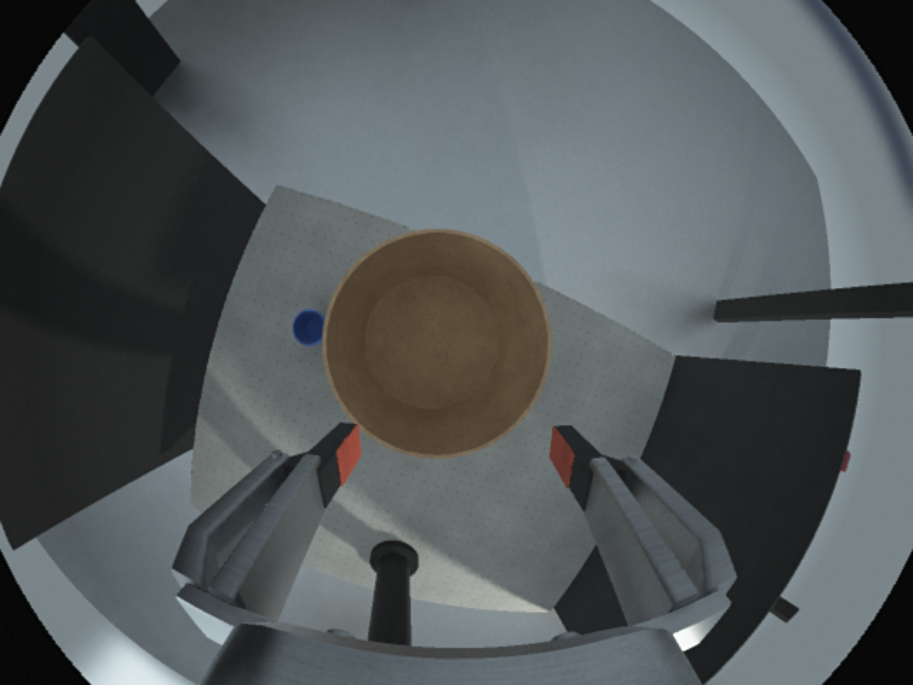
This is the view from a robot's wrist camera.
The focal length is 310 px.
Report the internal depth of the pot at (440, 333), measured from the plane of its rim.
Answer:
~15.4 cm.
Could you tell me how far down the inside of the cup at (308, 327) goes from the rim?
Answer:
~4.2 cm.
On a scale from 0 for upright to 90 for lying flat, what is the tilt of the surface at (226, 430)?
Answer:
~90°.
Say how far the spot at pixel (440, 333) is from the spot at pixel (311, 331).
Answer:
~20.0 cm.
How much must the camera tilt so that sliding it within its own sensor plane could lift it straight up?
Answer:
~82°.
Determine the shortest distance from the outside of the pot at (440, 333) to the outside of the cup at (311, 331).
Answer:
~3.6 cm.
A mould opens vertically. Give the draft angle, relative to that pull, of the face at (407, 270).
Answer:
~10°.
